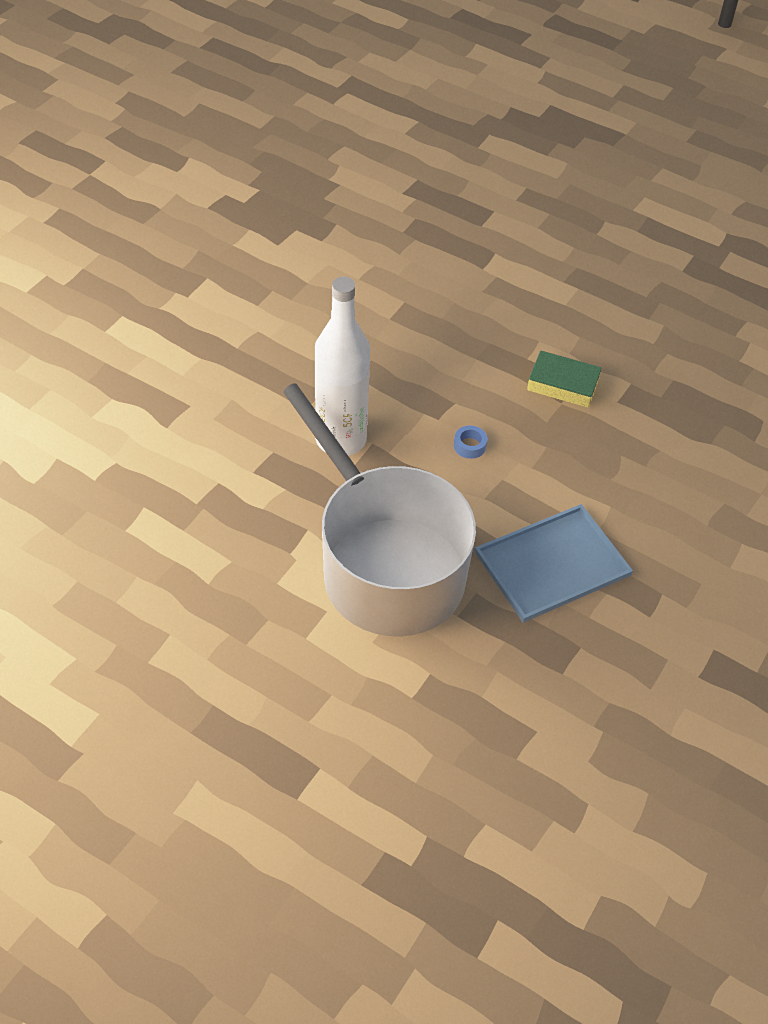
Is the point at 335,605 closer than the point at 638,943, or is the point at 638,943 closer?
the point at 638,943

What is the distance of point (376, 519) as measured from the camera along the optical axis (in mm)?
1795

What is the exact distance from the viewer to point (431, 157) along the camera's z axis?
231.7cm

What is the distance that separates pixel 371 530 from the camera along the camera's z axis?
70.44 inches

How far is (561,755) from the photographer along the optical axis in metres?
1.591

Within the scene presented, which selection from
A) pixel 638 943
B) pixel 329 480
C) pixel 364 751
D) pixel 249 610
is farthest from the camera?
pixel 329 480

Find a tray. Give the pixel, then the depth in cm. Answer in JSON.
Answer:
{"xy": [552, 562], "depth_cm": 176.8}

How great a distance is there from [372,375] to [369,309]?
0.147m

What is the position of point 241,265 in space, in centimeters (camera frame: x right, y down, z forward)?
(-23.6, -40.9, 212.1)

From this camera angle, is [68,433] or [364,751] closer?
[364,751]

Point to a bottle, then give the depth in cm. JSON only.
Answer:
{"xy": [343, 371], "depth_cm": 173.5}

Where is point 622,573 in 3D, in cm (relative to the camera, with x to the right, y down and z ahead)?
(32.7, 8.4, 175.1)

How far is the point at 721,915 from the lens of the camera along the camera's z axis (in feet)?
4.834

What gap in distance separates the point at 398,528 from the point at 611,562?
300 millimetres

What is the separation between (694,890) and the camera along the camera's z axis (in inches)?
58.68

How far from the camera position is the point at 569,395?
6.382ft

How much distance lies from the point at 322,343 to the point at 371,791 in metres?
0.598

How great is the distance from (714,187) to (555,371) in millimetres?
599

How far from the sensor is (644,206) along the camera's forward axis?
2254 millimetres
